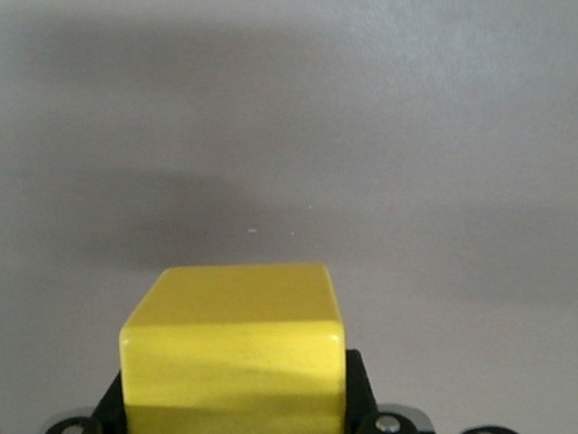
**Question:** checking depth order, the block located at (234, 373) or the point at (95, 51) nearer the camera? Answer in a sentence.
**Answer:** The block located at (234, 373) is closer.

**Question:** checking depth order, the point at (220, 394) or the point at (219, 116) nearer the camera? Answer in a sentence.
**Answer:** The point at (220, 394) is closer.

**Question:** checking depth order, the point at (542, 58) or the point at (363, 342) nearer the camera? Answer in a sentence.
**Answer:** The point at (542, 58) is closer.

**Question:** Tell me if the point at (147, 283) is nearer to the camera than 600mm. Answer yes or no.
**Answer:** Yes

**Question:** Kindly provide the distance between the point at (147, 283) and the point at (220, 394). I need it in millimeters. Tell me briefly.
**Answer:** 197mm

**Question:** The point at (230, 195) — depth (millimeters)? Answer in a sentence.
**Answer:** The camera is 292mm from the point at (230, 195).

